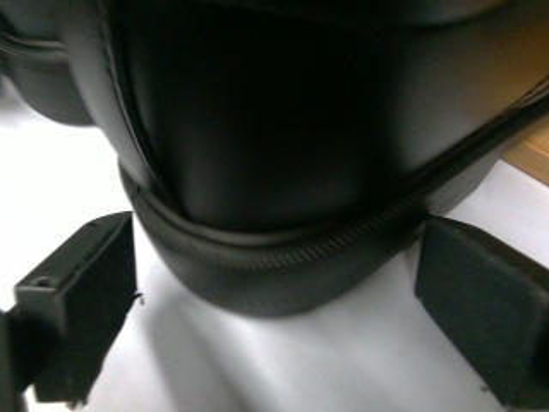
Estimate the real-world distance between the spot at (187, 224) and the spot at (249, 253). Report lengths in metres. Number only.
0.015

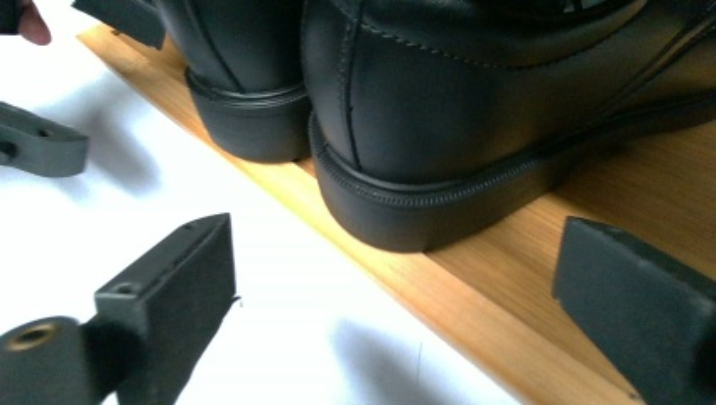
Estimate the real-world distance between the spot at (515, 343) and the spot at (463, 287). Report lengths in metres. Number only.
0.024

